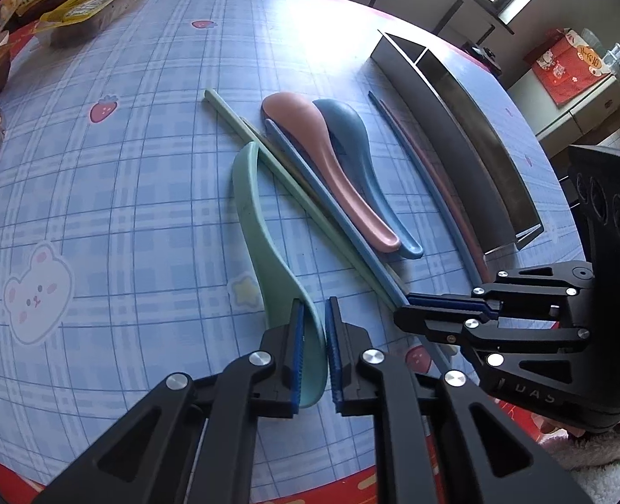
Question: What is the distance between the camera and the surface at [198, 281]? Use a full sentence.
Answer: From the lens, the surface at [198, 281] is about 12.8 cm away.

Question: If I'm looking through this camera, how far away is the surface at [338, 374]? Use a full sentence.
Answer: Looking through the camera, the surface at [338, 374] is about 7.7 cm away.

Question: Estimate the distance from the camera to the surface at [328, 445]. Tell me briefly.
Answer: The surface at [328, 445] is at a depth of 12.1 cm.

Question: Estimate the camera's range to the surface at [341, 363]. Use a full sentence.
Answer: From where the picture was taken, the surface at [341, 363] is about 7.9 cm away.

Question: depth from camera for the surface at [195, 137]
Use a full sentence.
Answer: The estimated depth of the surface at [195, 137] from the camera is 15.1 cm.

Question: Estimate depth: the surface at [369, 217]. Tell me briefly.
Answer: The camera depth at the surface at [369, 217] is 16.4 cm.

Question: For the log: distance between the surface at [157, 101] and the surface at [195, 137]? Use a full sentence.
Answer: distance from the surface at [157, 101] to the surface at [195, 137] is roughly 5.2 cm

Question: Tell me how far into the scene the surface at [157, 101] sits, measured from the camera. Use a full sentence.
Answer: Seen from the camera, the surface at [157, 101] lies at a depth of 15.0 cm.

